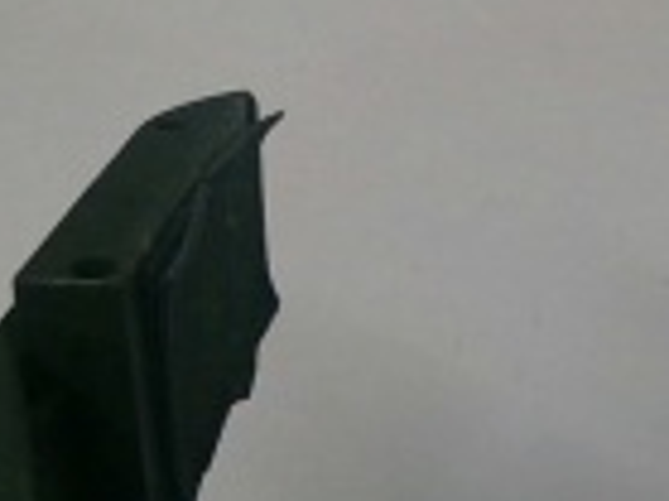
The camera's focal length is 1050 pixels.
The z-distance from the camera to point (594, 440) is 14.5 cm.
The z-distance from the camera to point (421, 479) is 14.6 cm.
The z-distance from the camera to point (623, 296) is 16.1 cm.
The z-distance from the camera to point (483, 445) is 14.8 cm.
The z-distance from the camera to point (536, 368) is 15.5 cm.
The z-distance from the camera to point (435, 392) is 15.5 cm.
